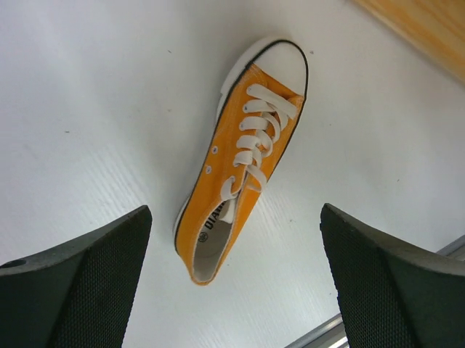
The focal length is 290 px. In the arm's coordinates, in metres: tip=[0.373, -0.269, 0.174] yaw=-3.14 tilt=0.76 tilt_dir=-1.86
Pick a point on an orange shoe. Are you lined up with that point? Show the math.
Orange shoe: pixel (264, 90)
Going straight down, the gripper lands at: (199, 174)
Offset right in the picture ≈ 0.057 m
Offset up in the picture ≈ 0.078 m
Picture right, in the arm's axes = (cos(yaw), sin(yaw)) = (cos(-3.14), sin(-3.14)) = (-1.000, -0.002)
Picture up, in the arm's axes = (-sin(yaw), cos(yaw)) = (0.002, -1.000)
Move = offset right × picture right + offset up × picture up = 0.057 × (-1.000, -0.002) + 0.078 × (0.002, -1.000) = (-0.057, -0.078) m
Target = tip + move = (0.373, -0.269) + (-0.057, -0.078) = (0.316, -0.347) m
Distance to move = √((-0.057)² + (-0.078)²) = 0.097 m
Lined up (within 0.02 m)? 0.097 ≥ 0.02, so no
